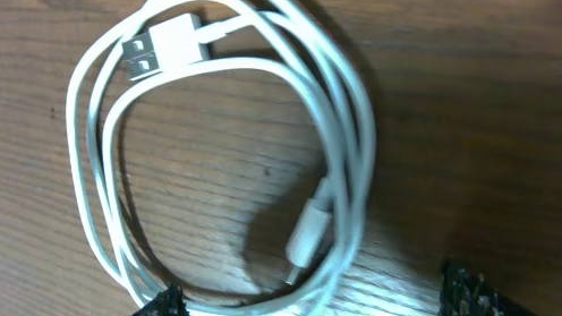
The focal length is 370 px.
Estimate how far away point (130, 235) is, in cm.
12.9
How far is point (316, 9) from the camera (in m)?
0.096
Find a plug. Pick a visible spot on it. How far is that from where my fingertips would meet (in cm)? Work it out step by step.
Where the fingertips would meet: at (304, 315), depth ≈ 9.5 cm
Plug: at (165, 48), depth ≈ 11.0 cm
Forward = object depth - fingertip depth = 11.0 - 9.5 = 1.5 cm
Right of the fingertips ≈ -4.2 cm
Down from the fingertips ≈ -7.5 cm
Total distance = sqrt(forward^2 + right^2 + down^2) = sqrt(1.5^2 + (-4.2)^2 + (-7.5)^2) = 8.7 cm
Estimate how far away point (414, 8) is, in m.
0.089
